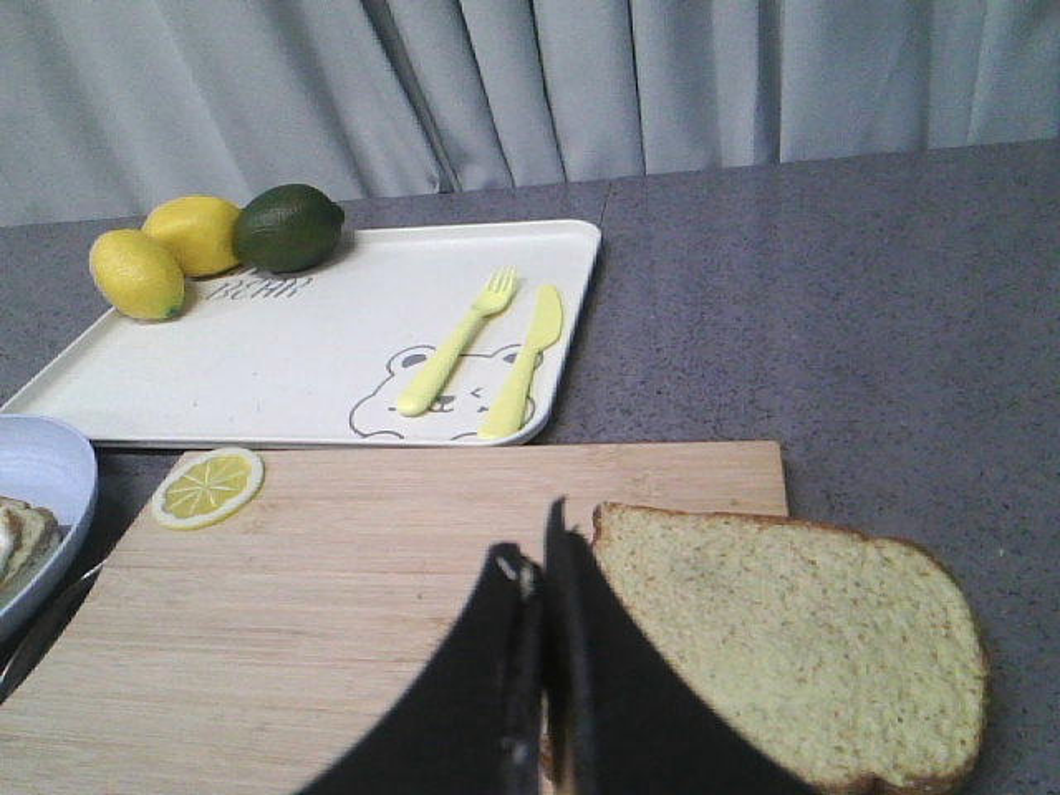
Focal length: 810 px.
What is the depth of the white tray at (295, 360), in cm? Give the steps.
Physical size: about 37.3 cm
Opposite edges: (62, 353), (572, 330)
Size in the image = sqrt((572 - 62)^2 + (353 - 330)^2) = 511 px
Distance from the camera = focal length * physical size / size in the image = 810 * 37.3 / 511 = 59.1 cm
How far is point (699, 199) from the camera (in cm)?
66.4
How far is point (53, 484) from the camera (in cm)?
48.0
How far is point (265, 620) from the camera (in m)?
0.361
